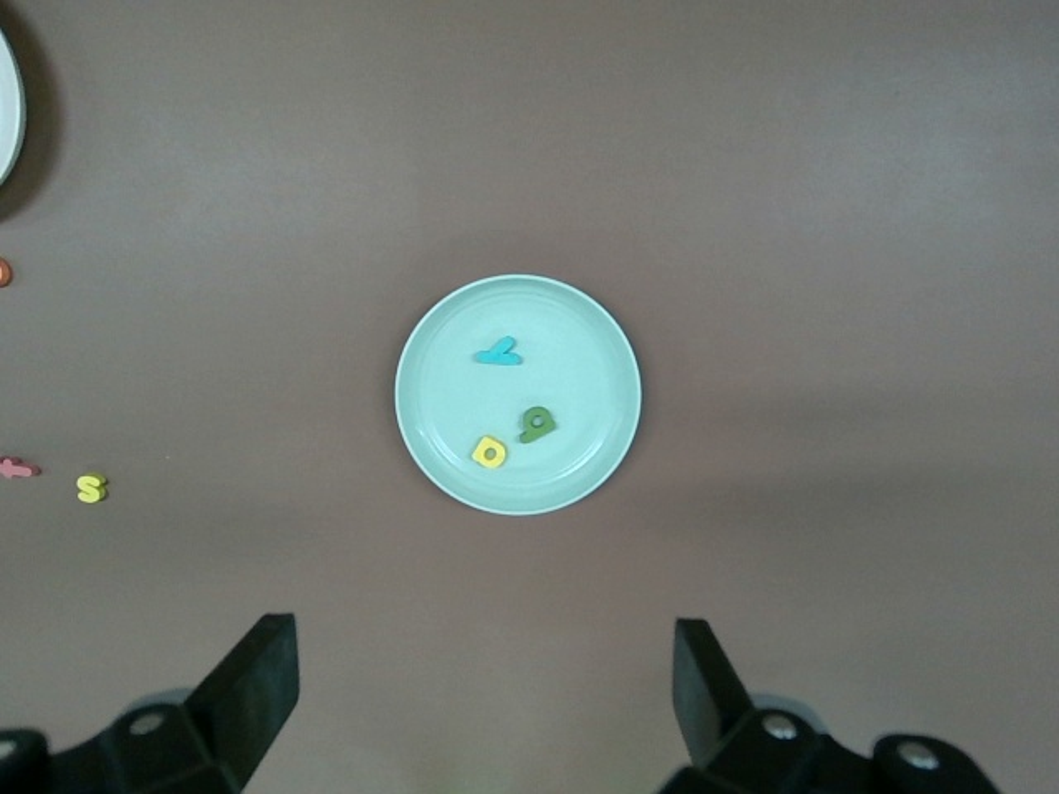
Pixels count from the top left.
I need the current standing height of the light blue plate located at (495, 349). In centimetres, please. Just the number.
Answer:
2.0
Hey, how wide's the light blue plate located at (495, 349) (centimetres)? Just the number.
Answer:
19.7
